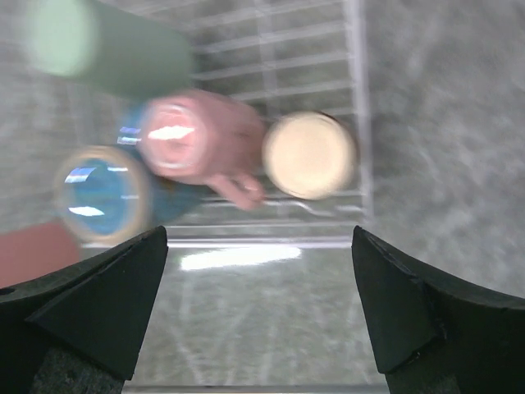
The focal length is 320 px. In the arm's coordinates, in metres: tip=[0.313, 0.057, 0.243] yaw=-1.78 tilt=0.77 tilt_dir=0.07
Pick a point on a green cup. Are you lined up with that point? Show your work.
Green cup: at (90, 43)
Going straight down, the gripper lands at: (299, 201)
Gap right in the picture ~ -0.141 m
Gap up in the picture ~ 0.115 m
Picture right, in the arm's axes = (cos(yaw), sin(yaw)) = (cos(-1.78), sin(-1.78)) = (-0.208, -0.978)
Picture up, in the arm's axes = (-sin(yaw), cos(yaw)) = (0.978, -0.208)
Move = gap right * picture right + gap up * picture up = -0.141 * (-0.208, -0.978) + 0.115 * (0.978, -0.208) = (0.142, 0.114) m
Target = tip + move = (0.313, 0.057) + (0.142, 0.114) = (0.455, 0.171) m
Distance to move = sqrt(0.142**2 + 0.114**2) = 0.182 m
Lined up (within 0.02 m)? 0.182 >= 0.02, so no
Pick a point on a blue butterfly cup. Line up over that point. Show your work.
Blue butterfly cup: at (110, 199)
Going straight down, the gripper lands at: (299, 201)
Gap right in the picture ~ -0.145 m
Gap up in the picture ~ 0.002 m
Picture right, in the arm's axes = (cos(yaw), sin(yaw)) = (cos(-1.78), sin(-1.78)) = (-0.208, -0.978)
Picture up, in the arm's axes = (-sin(yaw), cos(yaw)) = (0.978, -0.208)
Move = gap right * picture right + gap up * picture up = -0.145 * (-0.208, -0.978) + 0.002 * (0.978, -0.208) = (0.032, 0.141) m
Target = tip + move = (0.313, 0.057) + (0.032, 0.141) = (0.345, 0.198) m
Distance to move = sqrt(0.032**2 + 0.141**2) = 0.145 m
Lined up before the move (within 0.02 m)? 0.145 >= 0.02, so no
